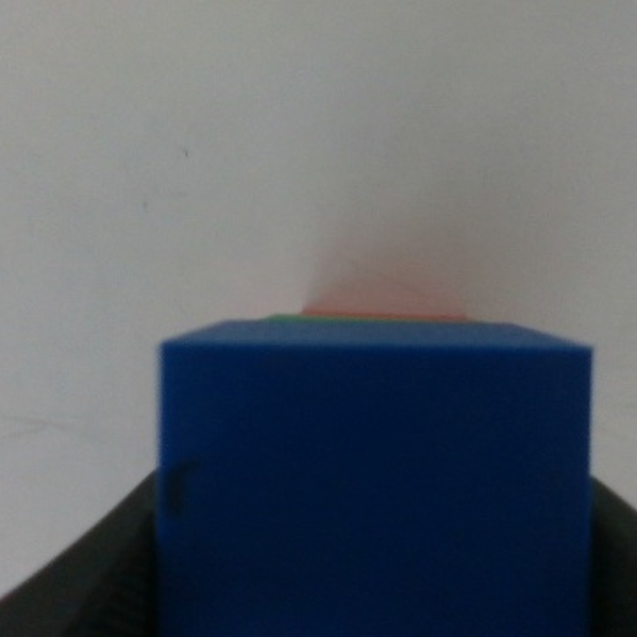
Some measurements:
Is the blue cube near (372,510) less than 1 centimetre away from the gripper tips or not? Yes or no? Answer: no
